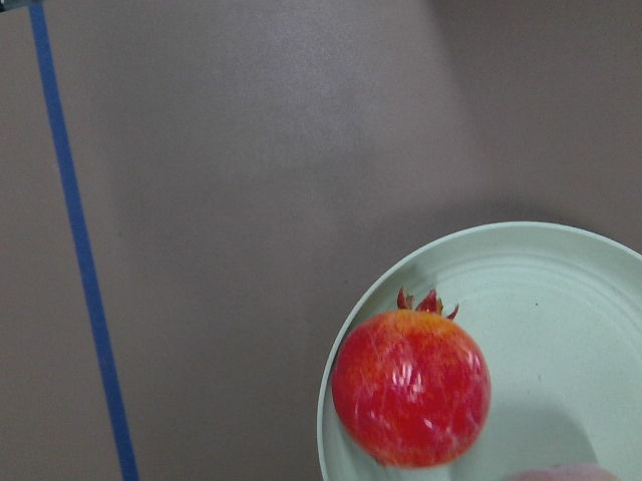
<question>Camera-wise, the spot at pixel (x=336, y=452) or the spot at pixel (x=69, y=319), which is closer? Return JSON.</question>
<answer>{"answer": "spot at pixel (x=336, y=452)"}</answer>
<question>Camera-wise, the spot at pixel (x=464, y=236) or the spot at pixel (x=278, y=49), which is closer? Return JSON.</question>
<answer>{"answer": "spot at pixel (x=464, y=236)"}</answer>
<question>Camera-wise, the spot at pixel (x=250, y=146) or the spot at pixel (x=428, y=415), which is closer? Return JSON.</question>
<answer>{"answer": "spot at pixel (x=428, y=415)"}</answer>
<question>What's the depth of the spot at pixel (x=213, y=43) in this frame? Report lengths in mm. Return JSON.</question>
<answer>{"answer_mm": 307}</answer>
